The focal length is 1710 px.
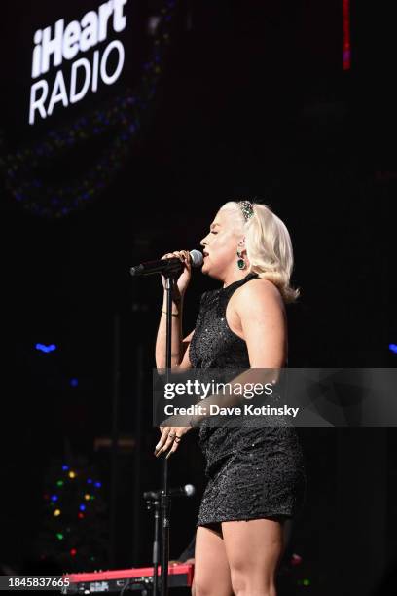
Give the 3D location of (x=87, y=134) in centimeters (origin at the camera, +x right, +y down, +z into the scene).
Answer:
(-66, -97, 1013)

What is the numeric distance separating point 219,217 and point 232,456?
98 cm

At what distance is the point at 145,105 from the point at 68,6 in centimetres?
97

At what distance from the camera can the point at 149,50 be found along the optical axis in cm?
987

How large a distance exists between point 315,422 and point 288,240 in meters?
6.60

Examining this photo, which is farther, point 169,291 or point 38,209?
point 38,209

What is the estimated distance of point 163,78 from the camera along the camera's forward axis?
34.0 ft

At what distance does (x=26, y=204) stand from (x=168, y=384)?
5.74m

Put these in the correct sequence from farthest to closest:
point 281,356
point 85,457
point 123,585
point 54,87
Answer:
point 85,457 > point 54,87 > point 123,585 > point 281,356

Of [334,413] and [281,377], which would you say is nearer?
[281,377]

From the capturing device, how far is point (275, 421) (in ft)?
14.6

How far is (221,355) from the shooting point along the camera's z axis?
15.3 ft

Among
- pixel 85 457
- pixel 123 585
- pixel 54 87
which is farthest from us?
pixel 85 457

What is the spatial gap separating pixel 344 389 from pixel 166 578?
18.9ft

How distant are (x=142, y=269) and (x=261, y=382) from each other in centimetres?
58

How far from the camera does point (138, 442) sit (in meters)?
11.7

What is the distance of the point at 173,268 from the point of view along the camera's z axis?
5.04 m

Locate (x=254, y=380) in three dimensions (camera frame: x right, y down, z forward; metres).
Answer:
(0.15, 0.22, 4.48)

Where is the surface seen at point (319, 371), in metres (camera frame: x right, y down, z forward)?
(0.77, 0.46, 10.83)

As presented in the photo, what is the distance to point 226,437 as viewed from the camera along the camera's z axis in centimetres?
455

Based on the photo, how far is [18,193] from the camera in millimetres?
10391

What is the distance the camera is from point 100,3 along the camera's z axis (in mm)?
9328

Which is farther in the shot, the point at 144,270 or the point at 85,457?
the point at 85,457
